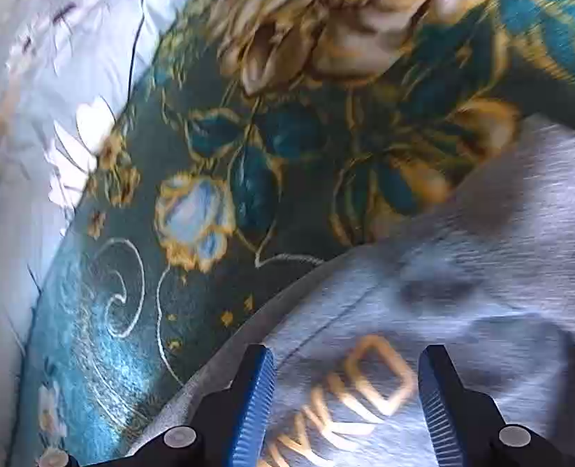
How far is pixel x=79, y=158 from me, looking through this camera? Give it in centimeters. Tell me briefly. From the viewpoint of this photo, pixel x=79, y=158 is 36.2 centimeters away.
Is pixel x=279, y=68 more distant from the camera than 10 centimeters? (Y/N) Y
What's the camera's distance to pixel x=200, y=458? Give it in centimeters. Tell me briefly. The distance between the lens and pixel x=200, y=458 is 7.5 centimeters.
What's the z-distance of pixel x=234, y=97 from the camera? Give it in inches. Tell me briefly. Pixel x=234, y=97 sits 10.6 inches from the camera.
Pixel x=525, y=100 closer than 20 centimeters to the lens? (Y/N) Y
